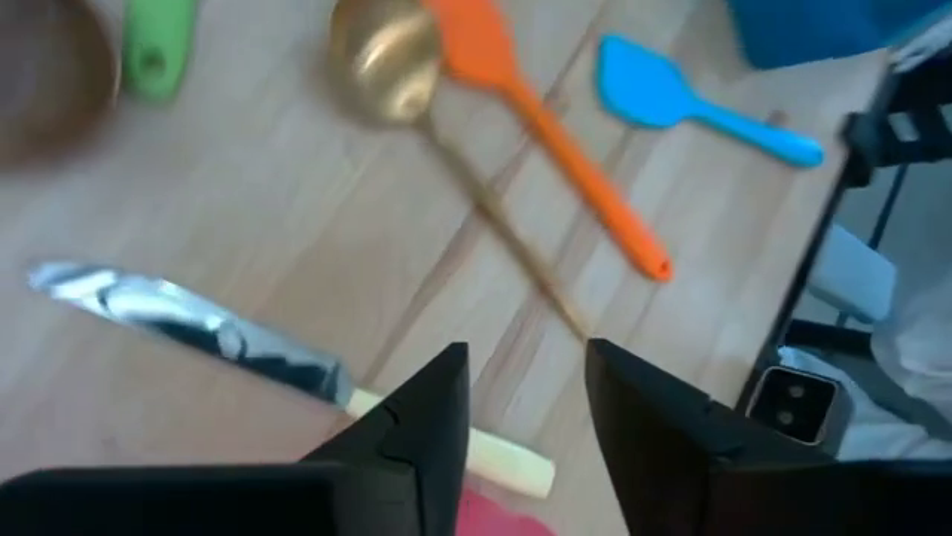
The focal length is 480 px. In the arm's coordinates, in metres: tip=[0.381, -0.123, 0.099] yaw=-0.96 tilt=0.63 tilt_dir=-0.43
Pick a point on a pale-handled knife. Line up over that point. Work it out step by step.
Pale-handled knife: at (195, 331)
Going straight down, the gripper lands at: (371, 310)
Gap right in the image ≈ -0.063 m
Gap up in the image ≈ -0.003 m
Image right, in the arm's axes = (cos(yaw), sin(yaw)) = (cos(-0.96), sin(-0.96)) = (0.574, -0.819)
Image up, in the arm's axes = (-sin(yaw), cos(yaw)) = (0.819, 0.574)
Move = gap right × image right + gap up × image up = -0.063 × (0.574, -0.819) + (-0.003) × (0.819, 0.574) = (-0.039, 0.050) m
New position = tip + move = (0.381, -0.123) + (-0.039, 0.050) = (0.342, -0.073) m
Length of the move = √((-0.039)² + 0.050²) = 0.063 m
Already lined up (within 0.02 m)? 0.063 ≥ 0.02, so no
